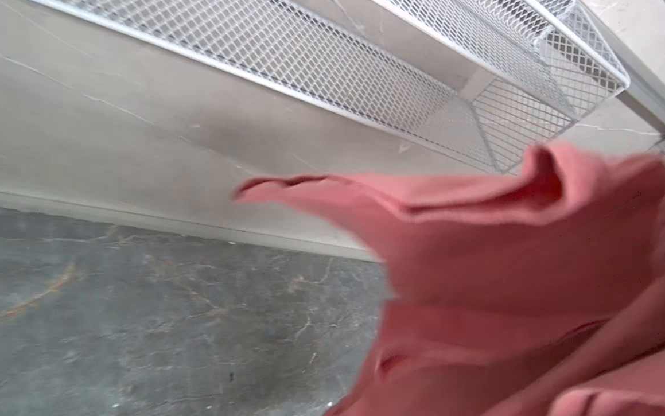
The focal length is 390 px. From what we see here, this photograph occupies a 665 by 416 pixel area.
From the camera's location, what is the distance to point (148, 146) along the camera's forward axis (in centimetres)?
43.0

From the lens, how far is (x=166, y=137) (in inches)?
16.73

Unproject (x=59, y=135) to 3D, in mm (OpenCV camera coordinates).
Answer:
(-274, -67, 396)

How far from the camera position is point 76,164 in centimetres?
42.6

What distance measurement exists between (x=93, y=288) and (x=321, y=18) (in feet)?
1.12

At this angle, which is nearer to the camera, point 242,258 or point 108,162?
point 108,162

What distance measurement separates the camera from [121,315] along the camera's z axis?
1.316ft

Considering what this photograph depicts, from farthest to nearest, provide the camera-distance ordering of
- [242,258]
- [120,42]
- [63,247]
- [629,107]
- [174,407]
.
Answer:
[629,107], [242,258], [63,247], [174,407], [120,42]

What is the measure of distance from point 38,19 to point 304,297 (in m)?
0.39

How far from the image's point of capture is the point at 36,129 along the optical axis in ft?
1.27

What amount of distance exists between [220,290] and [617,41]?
1.776ft

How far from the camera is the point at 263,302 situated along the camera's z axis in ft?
1.64

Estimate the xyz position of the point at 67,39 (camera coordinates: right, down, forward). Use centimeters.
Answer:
(-22.1, -13.0, 33.4)

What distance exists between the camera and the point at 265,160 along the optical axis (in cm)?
48.1

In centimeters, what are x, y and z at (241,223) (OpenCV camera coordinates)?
(-13.2, 2.2, 56.0)

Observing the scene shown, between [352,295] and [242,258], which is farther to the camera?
[352,295]

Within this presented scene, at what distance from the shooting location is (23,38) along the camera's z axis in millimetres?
326

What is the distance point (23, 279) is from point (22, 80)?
17.4 cm

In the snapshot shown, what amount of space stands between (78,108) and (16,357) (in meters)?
0.22

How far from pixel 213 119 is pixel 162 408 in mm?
280

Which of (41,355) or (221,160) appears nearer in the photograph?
(41,355)

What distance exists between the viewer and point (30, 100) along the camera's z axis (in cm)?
36.4

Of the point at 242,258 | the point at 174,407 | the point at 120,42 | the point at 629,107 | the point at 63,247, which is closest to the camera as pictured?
the point at 120,42
